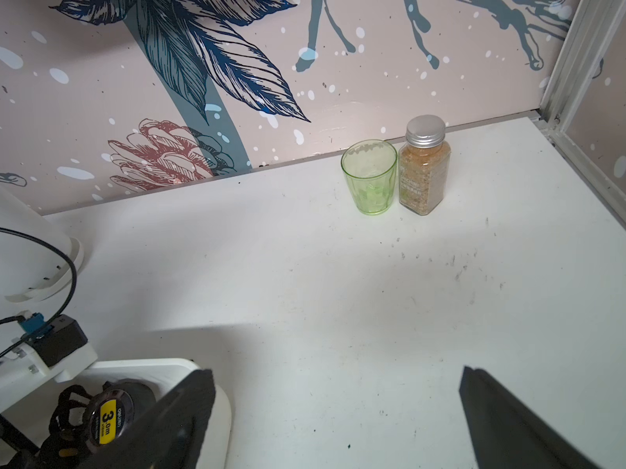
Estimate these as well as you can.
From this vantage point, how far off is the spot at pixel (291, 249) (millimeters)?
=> 388 millimeters
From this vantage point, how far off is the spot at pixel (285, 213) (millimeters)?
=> 432 millimeters
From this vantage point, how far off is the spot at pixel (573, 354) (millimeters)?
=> 227 millimeters
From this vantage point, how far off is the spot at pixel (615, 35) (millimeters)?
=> 325 millimeters
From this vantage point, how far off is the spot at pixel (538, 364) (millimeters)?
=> 231 millimeters
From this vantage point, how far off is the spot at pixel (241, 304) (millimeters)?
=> 357 millimeters
